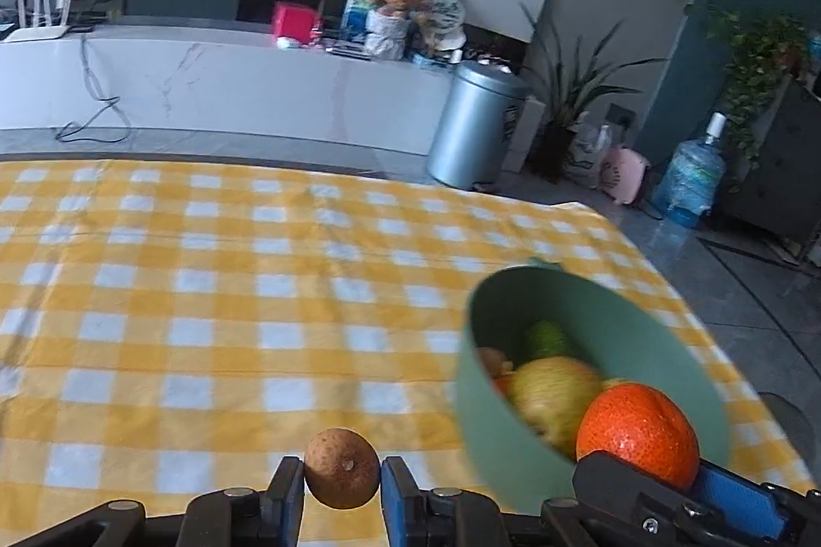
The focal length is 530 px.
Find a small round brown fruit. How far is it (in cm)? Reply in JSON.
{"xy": [342, 469], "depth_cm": 14.5}
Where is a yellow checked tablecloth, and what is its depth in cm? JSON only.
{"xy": [61, 325], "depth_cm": 32.3}
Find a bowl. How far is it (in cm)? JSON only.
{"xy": [495, 439], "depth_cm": 25.8}
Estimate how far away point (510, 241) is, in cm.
55.1
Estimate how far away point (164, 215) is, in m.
0.44
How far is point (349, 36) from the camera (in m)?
1.64
